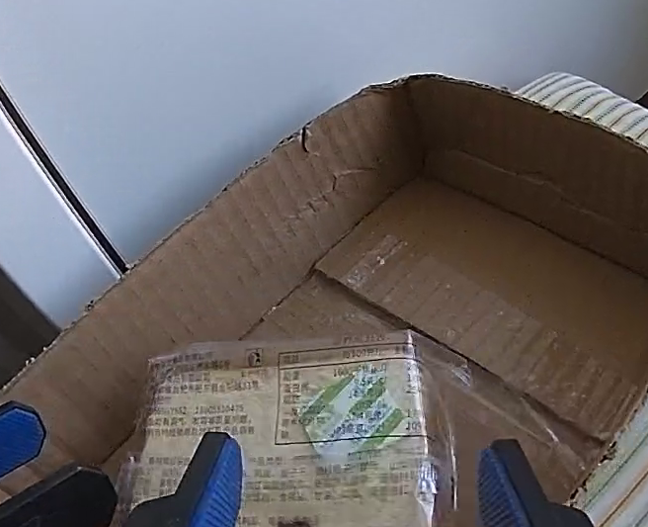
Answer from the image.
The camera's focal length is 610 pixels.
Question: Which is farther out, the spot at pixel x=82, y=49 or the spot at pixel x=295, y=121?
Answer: The spot at pixel x=295, y=121.

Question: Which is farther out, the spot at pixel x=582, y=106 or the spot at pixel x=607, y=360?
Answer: The spot at pixel x=582, y=106.

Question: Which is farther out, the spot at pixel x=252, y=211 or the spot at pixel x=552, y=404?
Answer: The spot at pixel x=252, y=211.

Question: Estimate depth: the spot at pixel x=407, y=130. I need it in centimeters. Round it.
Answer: 29 centimeters.

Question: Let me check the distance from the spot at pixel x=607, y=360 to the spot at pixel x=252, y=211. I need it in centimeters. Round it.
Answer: 15 centimeters.

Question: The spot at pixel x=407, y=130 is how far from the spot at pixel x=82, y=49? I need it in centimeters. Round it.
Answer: 15 centimeters.

